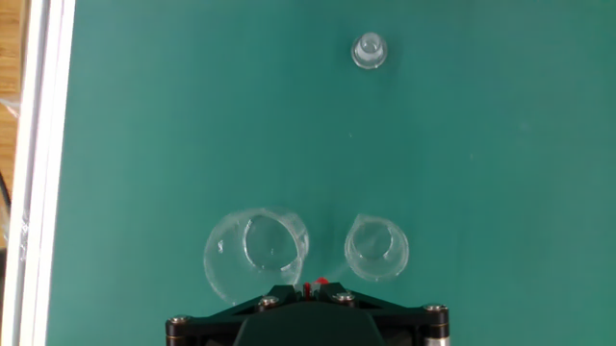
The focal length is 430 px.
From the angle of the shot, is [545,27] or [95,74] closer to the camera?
[545,27]

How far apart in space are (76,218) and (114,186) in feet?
0.193

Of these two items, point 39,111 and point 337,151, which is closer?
point 337,151

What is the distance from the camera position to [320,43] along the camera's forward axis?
0.486m

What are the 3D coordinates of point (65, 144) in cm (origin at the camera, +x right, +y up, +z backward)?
(-28.8, 4.1, -51.2)

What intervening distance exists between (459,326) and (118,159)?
0.424 metres

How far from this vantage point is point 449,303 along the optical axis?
0.469 metres

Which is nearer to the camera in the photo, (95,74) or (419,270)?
(419,270)

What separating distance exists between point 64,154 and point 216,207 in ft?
0.627

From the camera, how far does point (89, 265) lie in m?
0.507

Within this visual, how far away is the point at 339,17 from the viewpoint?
1.589 ft

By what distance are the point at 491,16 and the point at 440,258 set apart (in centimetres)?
26.6

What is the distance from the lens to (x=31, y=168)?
51.5 centimetres

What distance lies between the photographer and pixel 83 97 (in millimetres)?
510

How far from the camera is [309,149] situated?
48.5 centimetres

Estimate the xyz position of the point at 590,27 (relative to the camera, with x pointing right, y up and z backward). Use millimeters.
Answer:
(295, 161, -460)

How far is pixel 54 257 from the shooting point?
51.1 cm

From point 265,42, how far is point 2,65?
4.389ft

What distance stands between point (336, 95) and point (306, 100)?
34 millimetres

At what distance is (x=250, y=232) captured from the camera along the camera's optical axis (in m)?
0.490

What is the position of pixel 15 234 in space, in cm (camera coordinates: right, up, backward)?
(-35.1, -6.6, -51.6)
